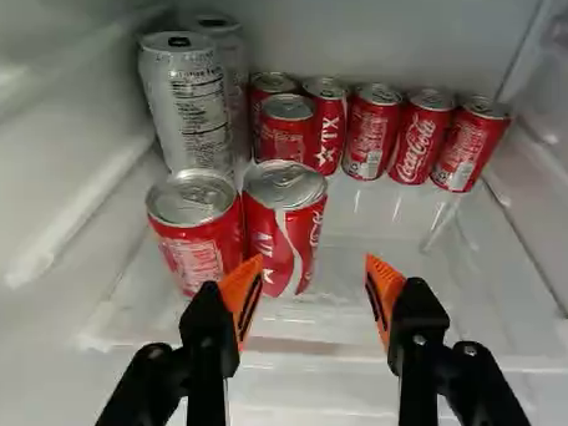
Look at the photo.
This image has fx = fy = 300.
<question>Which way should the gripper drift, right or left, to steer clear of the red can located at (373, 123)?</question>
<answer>Left.</answer>
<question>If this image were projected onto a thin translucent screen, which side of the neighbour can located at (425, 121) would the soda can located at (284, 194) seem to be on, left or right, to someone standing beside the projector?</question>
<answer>Left.</answer>
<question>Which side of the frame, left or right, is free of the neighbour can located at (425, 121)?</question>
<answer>Left.</answer>
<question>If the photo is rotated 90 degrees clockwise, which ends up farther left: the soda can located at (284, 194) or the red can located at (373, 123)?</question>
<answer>The soda can.</answer>
